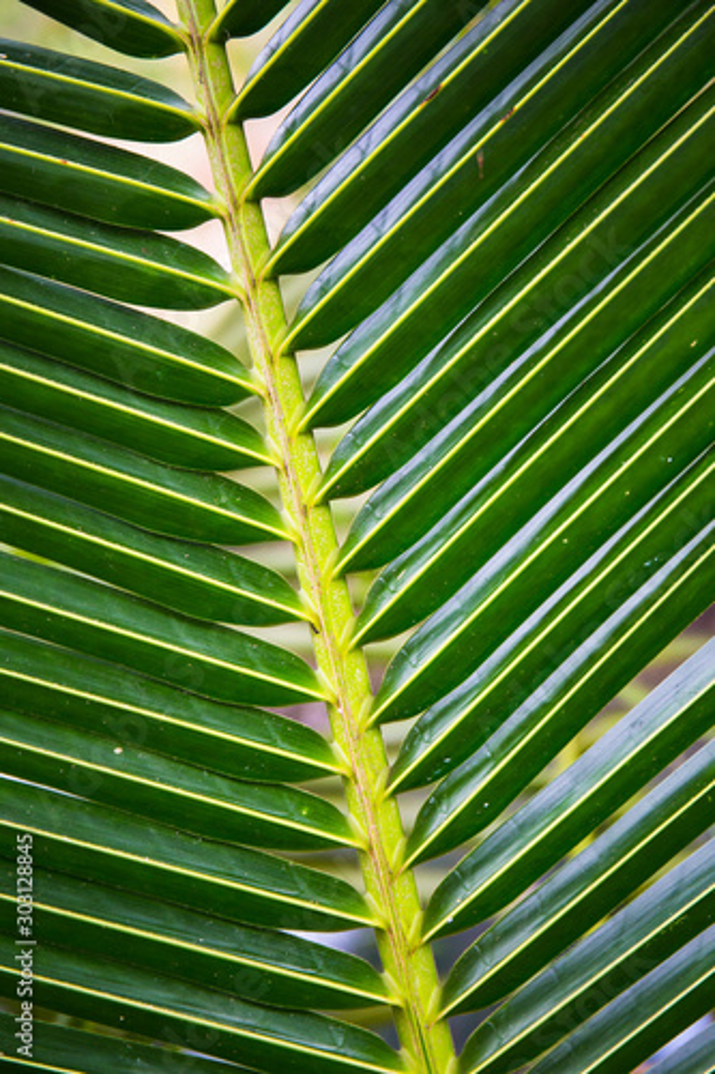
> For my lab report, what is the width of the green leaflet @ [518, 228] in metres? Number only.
0.032
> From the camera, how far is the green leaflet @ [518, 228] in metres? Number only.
0.643
